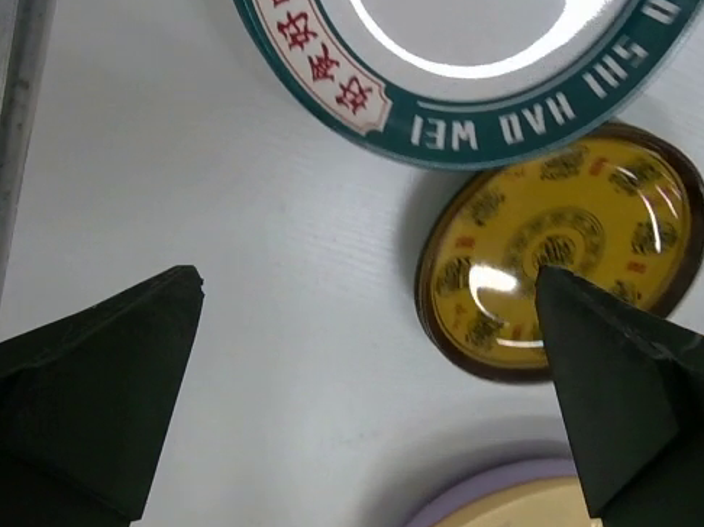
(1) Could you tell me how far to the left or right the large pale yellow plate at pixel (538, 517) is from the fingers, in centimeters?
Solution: 11.5 centimeters right
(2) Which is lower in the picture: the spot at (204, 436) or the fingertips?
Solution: the spot at (204, 436)
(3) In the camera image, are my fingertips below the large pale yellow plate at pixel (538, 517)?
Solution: no
